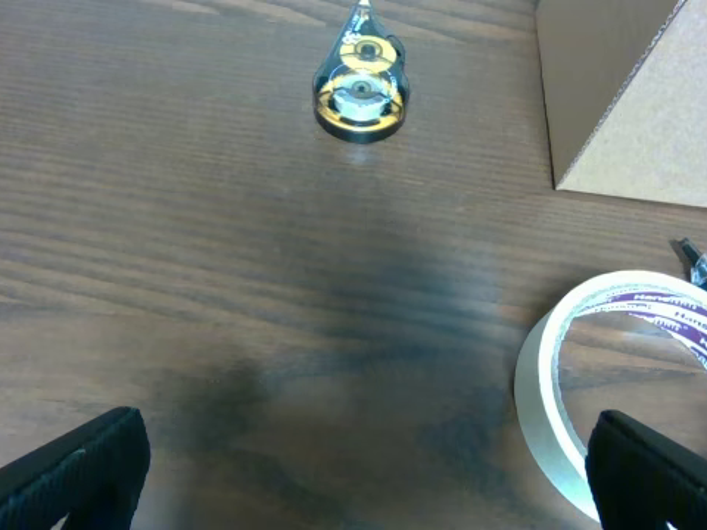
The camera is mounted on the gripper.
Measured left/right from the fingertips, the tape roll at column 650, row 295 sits 11.0 cm right.
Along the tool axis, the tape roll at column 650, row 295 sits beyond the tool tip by 8.8 cm.
